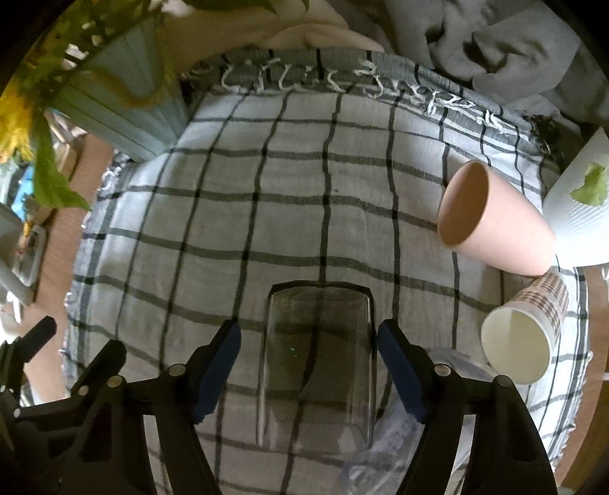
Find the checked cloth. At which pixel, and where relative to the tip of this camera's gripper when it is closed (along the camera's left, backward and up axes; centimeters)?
[267, 213], offset (3.5, -6.0, 7.5)

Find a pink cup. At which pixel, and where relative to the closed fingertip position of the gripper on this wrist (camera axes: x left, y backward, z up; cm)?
[491,225], offset (-11.4, 1.7, 5.9)

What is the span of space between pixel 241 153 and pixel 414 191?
0.547ft

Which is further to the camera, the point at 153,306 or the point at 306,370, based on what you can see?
the point at 153,306

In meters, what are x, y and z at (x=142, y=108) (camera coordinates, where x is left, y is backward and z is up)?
(0.159, -0.147, 0.147)

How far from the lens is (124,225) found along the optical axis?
196mm

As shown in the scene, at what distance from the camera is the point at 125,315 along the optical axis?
0.171 metres

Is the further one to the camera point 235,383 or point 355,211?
point 355,211

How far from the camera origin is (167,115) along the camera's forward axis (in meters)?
0.185

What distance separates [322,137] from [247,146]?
0.075 metres

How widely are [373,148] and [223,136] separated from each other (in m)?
0.156

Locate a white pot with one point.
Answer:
[579,213]

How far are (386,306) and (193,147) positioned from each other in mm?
249

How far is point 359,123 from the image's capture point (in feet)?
0.684

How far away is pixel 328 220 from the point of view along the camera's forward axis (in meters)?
0.184

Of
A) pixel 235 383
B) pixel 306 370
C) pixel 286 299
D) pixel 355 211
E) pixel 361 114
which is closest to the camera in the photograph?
pixel 306 370

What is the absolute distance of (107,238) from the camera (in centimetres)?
19.4

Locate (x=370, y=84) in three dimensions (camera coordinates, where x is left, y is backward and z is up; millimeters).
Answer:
(-73, -208, 205)

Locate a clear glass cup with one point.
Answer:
(318, 366)

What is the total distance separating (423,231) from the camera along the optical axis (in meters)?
0.177

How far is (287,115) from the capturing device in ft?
0.714

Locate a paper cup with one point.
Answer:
(525, 339)
